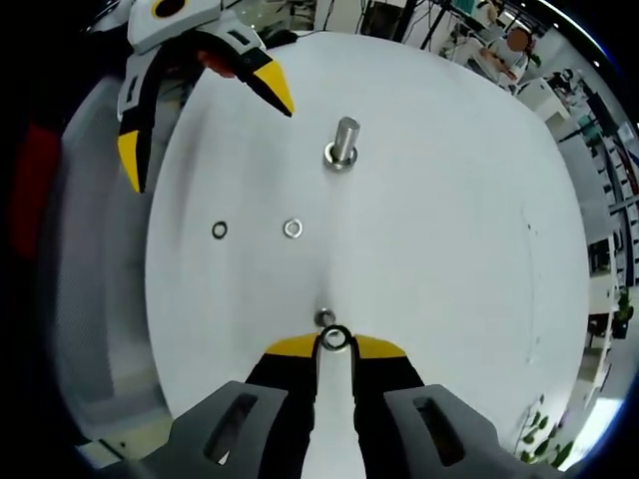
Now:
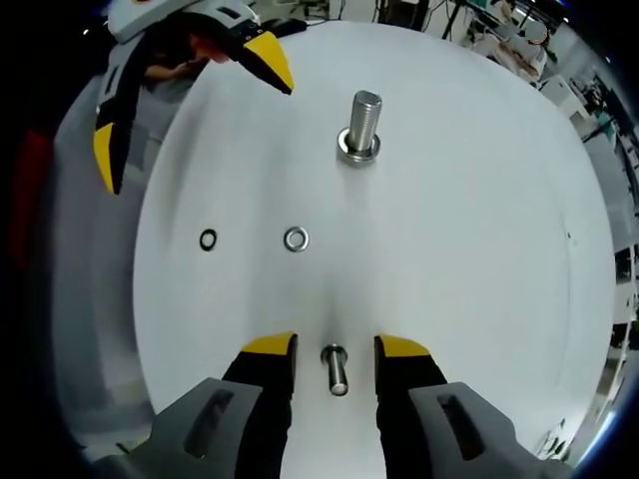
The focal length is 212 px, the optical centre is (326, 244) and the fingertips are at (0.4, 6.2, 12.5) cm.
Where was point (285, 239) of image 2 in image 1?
[284, 228]
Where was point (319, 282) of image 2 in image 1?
[311, 267]
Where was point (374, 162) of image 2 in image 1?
[353, 168]
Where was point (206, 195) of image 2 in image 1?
[214, 192]
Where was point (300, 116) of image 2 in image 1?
[291, 124]
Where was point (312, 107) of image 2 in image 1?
[302, 117]
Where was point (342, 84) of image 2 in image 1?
[329, 97]
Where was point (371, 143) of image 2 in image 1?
[350, 154]
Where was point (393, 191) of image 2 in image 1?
[368, 191]
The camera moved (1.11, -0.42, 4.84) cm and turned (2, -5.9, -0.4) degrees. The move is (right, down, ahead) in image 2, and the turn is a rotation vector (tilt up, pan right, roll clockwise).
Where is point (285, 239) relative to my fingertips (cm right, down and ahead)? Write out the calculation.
In image 1: (284, 228)
Lens distortion: small
Corrected for the turn = (284, 228) rotated by (-2, 5.9, 0.4) degrees = (306, 235)
Disparity in x = 306 - 285 = 21 px
Pixels from centre = 306 - 326 = -20 px
Depth = (focal length · move right - pixels from centre · move ahead) / disparity = (212 · 1.11 - (-20) · 4.84) / 21 = (235.32 - (-96.8)) / 21 = 332.12 / 21 = 15.8 cm
Right of the camera = (x - centre x) · depth / focal length = (285 - 326) · 15.8 / 212 = -3.1 cm
Down from the camera = (y - centre y) · depth / focal length = (239 - 244) · 15.8 / 212 = -0.4 cm
Offset = (right, down, depth) - fingertips = (-3.1, -0.4, 15.8) - (0.4, 6.2, 12.5) = (-3.5, -6.6, 3.3) cm
Would the fingertips close on that exact spot? no
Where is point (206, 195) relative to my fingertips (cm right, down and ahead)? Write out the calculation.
In image 1: (214, 192)
Lens distortion: noticeable, but triangulation still works here
Corrected for the turn = (214, 192) rotated by (-2, 5.9, 0.4) degrees = (242, 201)
Disparity in x = 242 - 206 = 36 px
Pixels from centre = 242 - 326 = -84 px
Depth = (focal length · move right - pixels from centre · move ahead) / disparity = (212 · 1.11 - (-84) · 4.84) / 36 = (235.32 - (-406.56)) / 36 = 641.88 / 36 = 17.8 cm
Right of the camera ≈ -11.7 cm
Down from the camera ≈ -4.8 cm
Offset = (right, down, depth) - fingertips = (-11.7, -4.8, 17.8) - (0.4, 6.2, 12.5) = (-12.1, -11.0, 5.3) cm
Would the fingertips close on that exact spot? no
